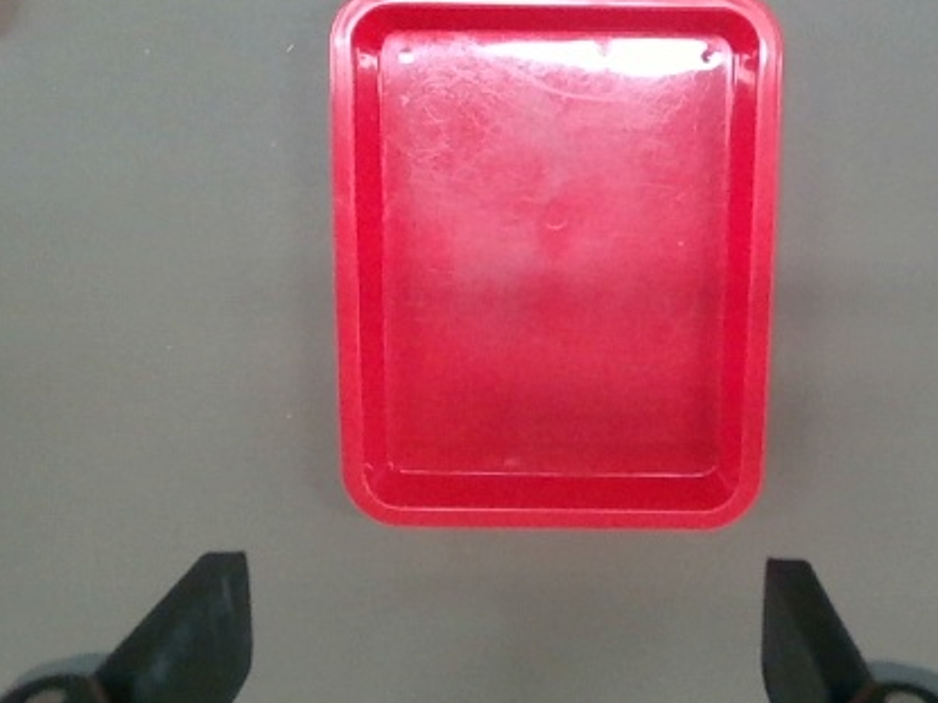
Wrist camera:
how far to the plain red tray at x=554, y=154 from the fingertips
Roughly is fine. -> 40 centimeters
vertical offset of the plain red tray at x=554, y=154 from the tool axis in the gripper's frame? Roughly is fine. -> up by 8 centimeters
